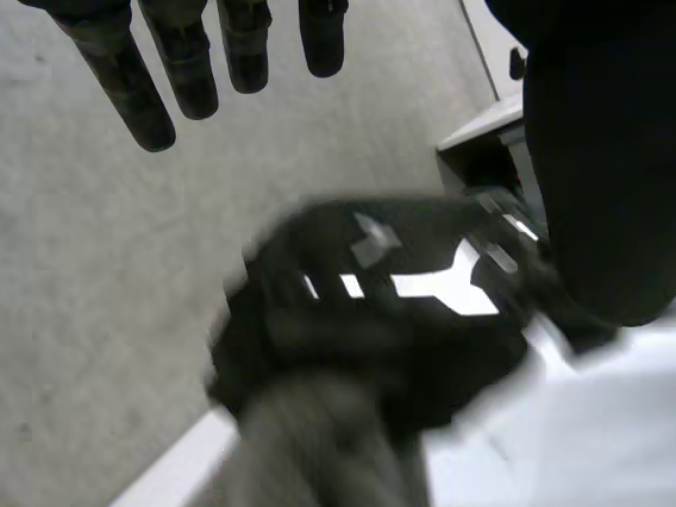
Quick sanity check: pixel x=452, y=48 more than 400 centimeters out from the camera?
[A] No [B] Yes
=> A
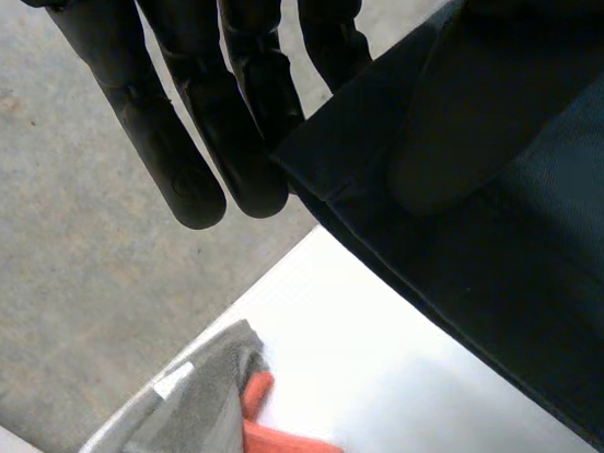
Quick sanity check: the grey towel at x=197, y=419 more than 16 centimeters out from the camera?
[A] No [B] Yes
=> B
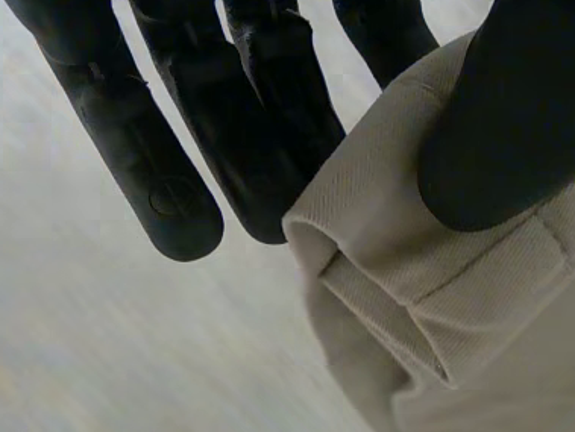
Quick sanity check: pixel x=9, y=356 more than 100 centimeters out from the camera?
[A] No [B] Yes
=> A
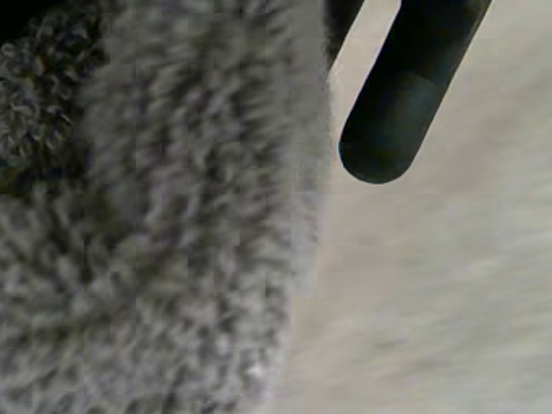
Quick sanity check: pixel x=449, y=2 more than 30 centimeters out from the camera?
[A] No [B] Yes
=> A
